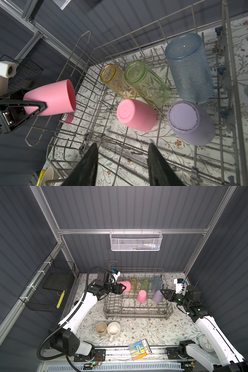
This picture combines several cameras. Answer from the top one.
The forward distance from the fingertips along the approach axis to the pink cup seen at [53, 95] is 16.4 cm.
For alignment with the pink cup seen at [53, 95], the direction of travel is left.
